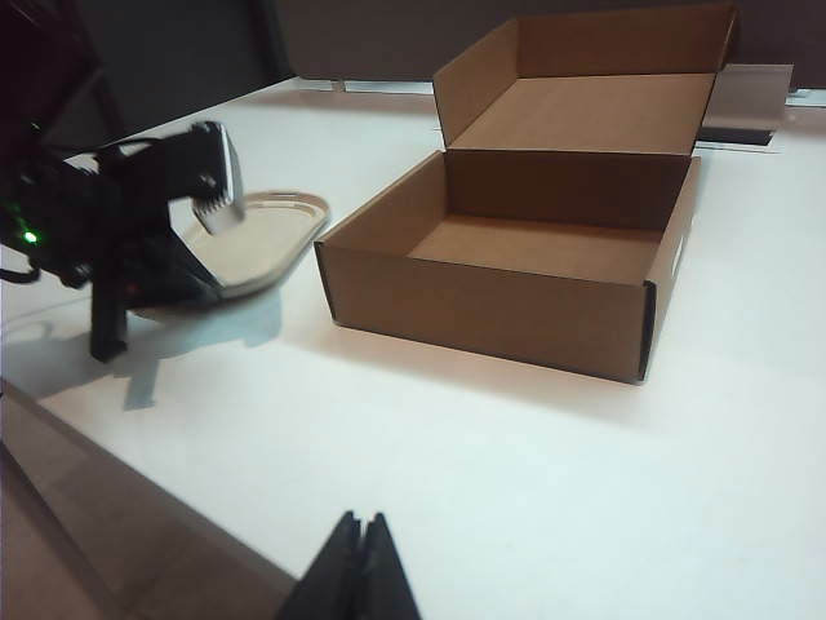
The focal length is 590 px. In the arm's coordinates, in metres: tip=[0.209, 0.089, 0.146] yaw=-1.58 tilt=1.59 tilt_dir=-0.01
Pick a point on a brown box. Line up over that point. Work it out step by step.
Brown box: at (516, 297)
Where the gripper would land: below the image
Error right in the image ~ 0.049 m
Error up in the image ~ 0.213 m
Image right, in the arm's axes = (cos(yaw), sin(yaw)) = (cos(-1.58), sin(-1.58)) = (-0.009, -1.000)
Image up, in the arm's axes = (-sin(yaw), cos(yaw)) = (1.000, -0.009)
Move = error right * image right + error up * image up = 0.049 * (-0.009, -1.000) + 0.213 * (1.000, -0.009) = (0.213, -0.051) m
New position = tip + move = (0.209, 0.089) + (0.213, -0.051) = (0.422, 0.038) m
Length of the move = sqrt(0.213**2 + (-0.051)**2) = 0.219 m
Lined up to begin with (within 0.02 m)? 0.219 >= 0.02, so no
